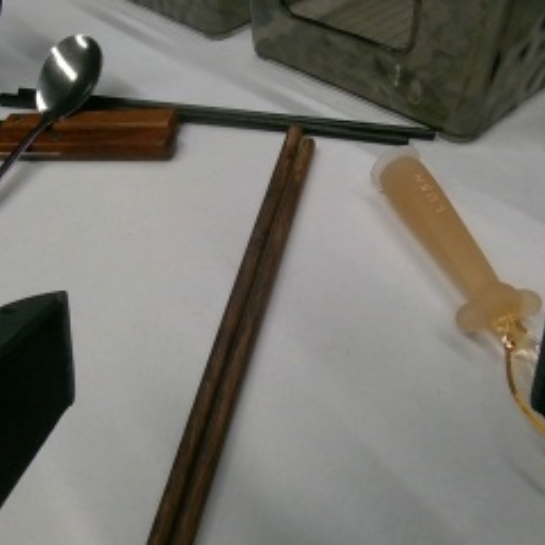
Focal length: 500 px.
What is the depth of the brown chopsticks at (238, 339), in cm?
16.7
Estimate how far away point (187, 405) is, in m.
0.151
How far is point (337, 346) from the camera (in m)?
0.158
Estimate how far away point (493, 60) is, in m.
0.192
